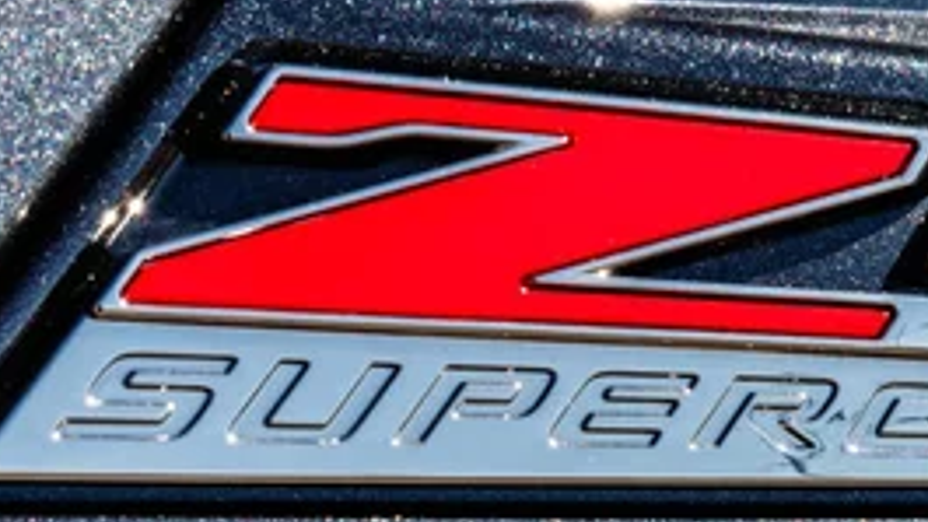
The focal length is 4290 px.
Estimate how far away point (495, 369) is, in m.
0.363
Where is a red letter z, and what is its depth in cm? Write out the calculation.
Pixel: (523, 211)
Endpoints: (138, 261), (922, 162)
Apparent size = sqrt((922 - 138)**2 + (261 - 162)**2) = 790 px
True size ~ 6.7 cm
Distance = focal length * true size / apparent size = 4290 * 6.7 / 790 = 36.4 cm
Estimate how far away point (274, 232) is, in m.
0.358
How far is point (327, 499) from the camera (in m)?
0.359
